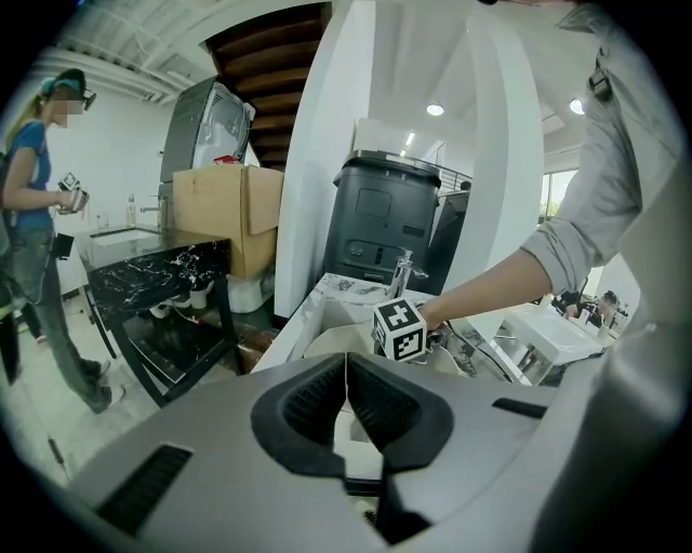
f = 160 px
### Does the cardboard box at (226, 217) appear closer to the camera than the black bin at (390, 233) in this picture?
Yes

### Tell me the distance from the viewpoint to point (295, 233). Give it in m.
Around 0.779 meters

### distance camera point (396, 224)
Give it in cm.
Around 78.6 centimeters

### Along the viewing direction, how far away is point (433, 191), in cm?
Around 75.2 centimeters

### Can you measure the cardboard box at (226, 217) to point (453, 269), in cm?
Around 103.5 centimeters

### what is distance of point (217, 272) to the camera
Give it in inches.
Around 21.9 inches

